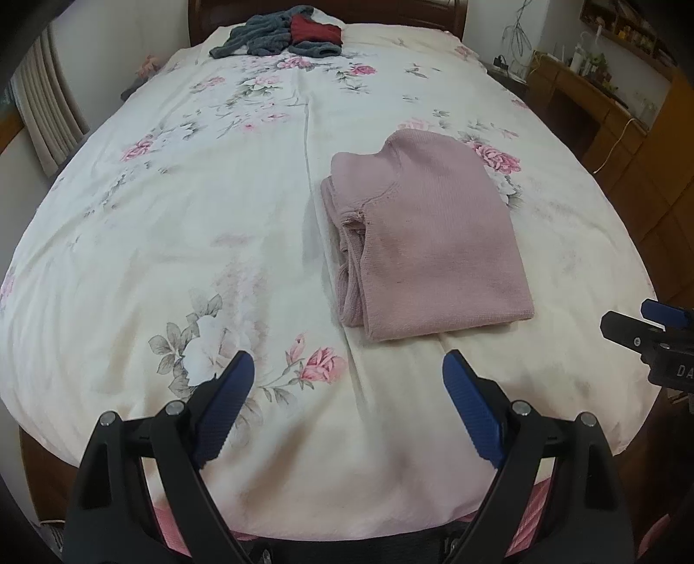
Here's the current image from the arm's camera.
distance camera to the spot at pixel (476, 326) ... 10.1 inches
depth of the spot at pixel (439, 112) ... 20.4 inches
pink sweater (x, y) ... (433, 242)
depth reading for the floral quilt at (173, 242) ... 12.5 inches
